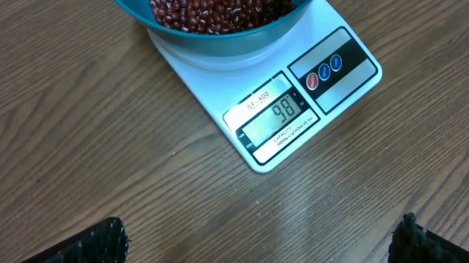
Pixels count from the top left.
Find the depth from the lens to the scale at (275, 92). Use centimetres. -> 24.7 cm
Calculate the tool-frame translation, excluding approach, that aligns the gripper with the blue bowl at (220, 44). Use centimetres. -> 2.8 cm to the left, then 4.5 cm up
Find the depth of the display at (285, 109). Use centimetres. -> 24.7 cm
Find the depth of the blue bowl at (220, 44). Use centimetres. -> 18.2 cm
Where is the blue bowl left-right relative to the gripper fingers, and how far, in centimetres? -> 2.8 cm to the left
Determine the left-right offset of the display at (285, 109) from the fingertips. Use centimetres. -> 1.8 cm to the right
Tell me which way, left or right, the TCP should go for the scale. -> right
